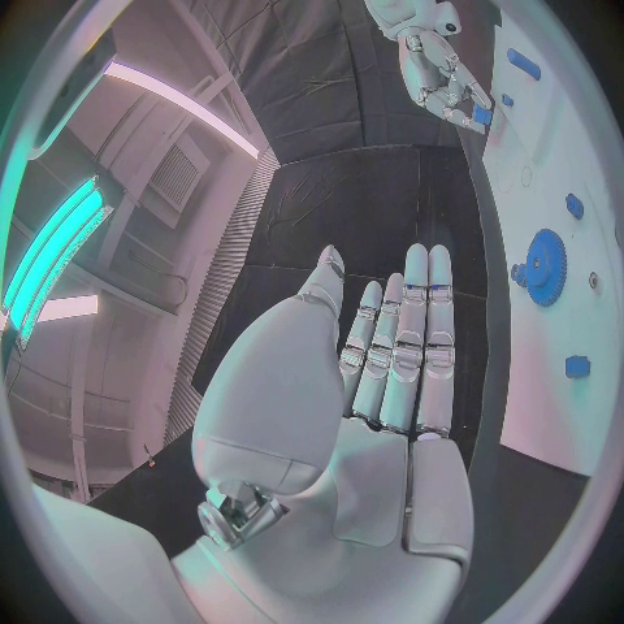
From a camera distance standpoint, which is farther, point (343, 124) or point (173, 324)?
point (173, 324)

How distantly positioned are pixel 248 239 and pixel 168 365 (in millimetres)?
1063

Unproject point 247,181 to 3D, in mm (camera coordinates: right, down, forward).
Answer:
(-654, -1021, 1472)

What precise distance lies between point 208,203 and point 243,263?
995 mm

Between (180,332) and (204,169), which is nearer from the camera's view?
(180,332)

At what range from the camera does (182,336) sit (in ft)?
3.917

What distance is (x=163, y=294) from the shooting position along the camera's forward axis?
1331 mm

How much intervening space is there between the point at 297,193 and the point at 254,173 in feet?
2.540

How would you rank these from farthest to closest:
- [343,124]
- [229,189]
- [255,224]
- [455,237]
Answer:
[229,189] > [255,224] > [343,124] > [455,237]

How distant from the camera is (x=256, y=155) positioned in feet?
5.261

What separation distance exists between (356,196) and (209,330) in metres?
1.116

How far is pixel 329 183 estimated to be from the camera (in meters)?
0.947

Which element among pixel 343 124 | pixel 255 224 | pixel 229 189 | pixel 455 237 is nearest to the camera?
pixel 455 237

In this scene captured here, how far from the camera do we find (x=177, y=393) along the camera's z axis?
103.8 centimetres

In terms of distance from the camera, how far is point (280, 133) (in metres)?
1.020

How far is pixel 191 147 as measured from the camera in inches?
53.62

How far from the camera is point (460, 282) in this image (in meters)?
0.563

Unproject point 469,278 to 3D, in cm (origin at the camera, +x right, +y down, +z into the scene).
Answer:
(62.3, -10.9, 54.7)

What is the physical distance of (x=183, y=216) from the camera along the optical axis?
4.907 feet

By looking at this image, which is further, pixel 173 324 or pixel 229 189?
pixel 229 189

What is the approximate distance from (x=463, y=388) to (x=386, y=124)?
113.4 cm

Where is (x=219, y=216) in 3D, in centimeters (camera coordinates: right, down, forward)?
(-91.1, -73.3, 144.8)

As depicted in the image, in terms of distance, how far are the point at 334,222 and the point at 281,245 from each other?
320 mm
